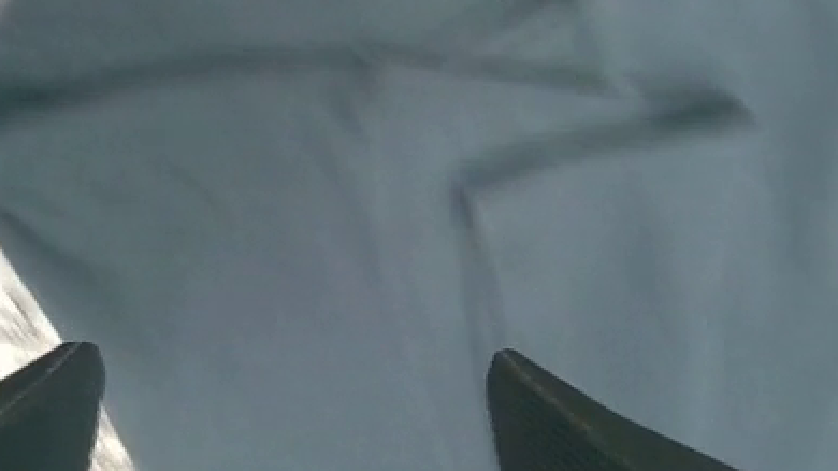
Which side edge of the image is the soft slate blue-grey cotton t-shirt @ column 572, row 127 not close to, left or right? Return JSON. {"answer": "left"}
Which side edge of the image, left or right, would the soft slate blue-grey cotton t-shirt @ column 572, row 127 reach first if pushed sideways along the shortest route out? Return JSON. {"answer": "right"}
